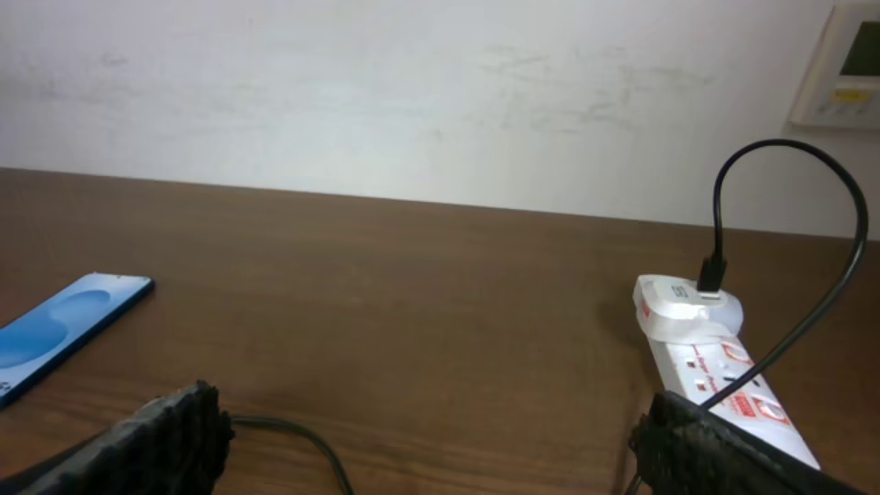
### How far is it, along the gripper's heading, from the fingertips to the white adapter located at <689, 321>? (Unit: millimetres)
211 mm in the pointing direction.

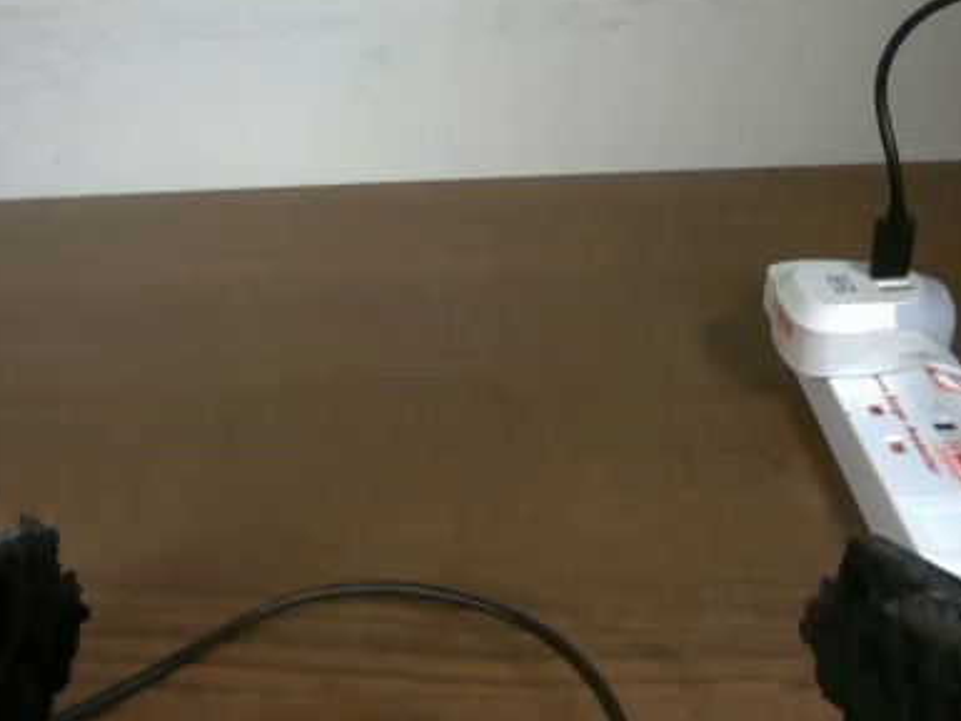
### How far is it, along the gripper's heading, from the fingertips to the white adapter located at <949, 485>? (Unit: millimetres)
164 mm in the pointing direction.

